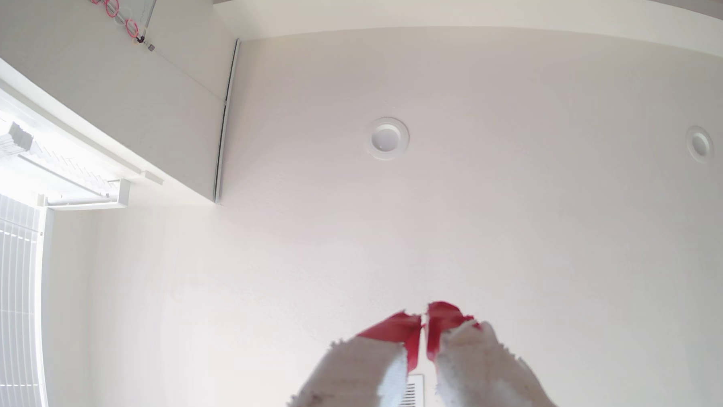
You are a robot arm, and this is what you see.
the white ceiling at [519, 220] distance from lens: 50.4 cm
point [603, 15] distance from lens: 49.6 cm
the round ceiling light at [389, 138] range from camera: 55.4 cm
point [703, 131] depth estimate: 47.8 cm
measured distance point [669, 328] to point [65, 363]: 81.0 cm
